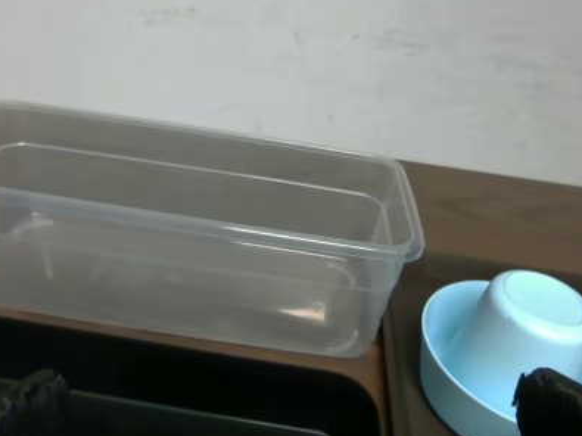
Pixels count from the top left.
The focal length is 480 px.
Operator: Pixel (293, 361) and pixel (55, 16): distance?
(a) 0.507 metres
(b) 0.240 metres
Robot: (a)
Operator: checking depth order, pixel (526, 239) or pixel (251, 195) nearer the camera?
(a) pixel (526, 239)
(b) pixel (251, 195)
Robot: (b)
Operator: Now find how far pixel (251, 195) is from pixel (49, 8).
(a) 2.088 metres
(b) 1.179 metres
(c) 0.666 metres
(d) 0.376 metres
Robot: (d)
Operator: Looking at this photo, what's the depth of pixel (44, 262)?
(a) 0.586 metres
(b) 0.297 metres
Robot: (b)
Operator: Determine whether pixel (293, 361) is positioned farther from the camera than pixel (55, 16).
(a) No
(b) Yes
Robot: (a)
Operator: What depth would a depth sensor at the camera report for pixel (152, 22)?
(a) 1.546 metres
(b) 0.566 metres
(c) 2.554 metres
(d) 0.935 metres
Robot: (b)
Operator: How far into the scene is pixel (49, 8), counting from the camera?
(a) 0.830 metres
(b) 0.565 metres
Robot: (b)
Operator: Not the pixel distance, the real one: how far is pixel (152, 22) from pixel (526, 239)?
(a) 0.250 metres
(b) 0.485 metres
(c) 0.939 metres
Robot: (b)
